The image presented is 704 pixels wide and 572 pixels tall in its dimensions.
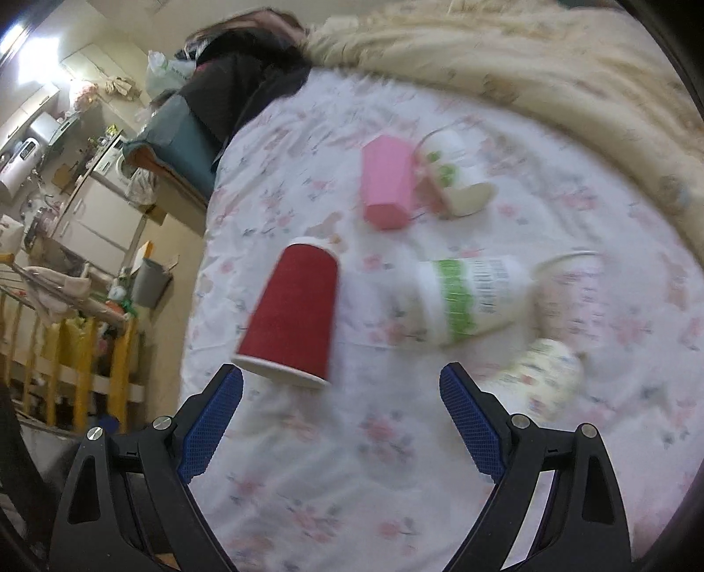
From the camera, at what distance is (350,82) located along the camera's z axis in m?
0.48

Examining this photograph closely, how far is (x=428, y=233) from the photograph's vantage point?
269mm

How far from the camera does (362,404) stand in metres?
0.23

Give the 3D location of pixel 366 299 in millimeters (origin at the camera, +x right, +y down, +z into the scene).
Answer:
(25, 7, 267)

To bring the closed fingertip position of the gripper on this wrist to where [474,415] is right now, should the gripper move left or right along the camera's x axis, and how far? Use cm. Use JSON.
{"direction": "right", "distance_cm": 4.4}

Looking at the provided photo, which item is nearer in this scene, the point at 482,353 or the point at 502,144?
the point at 482,353

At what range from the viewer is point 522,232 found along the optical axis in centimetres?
22.7

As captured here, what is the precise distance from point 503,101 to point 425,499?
1.619 ft

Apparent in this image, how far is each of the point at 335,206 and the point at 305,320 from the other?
177 millimetres

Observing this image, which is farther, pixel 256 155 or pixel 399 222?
pixel 256 155

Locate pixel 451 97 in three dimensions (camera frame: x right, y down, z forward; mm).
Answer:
(181, -322, 333)

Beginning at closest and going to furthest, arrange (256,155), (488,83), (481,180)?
(481,180) → (488,83) → (256,155)

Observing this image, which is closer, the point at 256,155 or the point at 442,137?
the point at 442,137

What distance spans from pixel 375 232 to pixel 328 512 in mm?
292

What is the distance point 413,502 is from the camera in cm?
17.0

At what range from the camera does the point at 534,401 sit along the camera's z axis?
0.12 m

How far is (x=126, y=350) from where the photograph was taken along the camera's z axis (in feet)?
3.40

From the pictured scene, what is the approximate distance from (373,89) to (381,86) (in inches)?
0.79

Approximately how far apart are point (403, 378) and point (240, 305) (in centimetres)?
21.2

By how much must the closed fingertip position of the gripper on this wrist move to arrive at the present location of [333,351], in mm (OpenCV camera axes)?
(-9, 20, 129)

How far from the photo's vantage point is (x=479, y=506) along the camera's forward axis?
0.14 meters

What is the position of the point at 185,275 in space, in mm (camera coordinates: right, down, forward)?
(-840, -95, 1283)

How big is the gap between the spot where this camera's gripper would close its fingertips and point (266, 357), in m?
0.08

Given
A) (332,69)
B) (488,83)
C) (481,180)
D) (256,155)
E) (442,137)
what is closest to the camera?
(481,180)

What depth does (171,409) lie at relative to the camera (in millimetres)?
968

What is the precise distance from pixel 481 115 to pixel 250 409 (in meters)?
0.49

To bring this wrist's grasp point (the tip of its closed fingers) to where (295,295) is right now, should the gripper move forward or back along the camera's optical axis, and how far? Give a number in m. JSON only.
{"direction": "forward", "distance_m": 0.091}
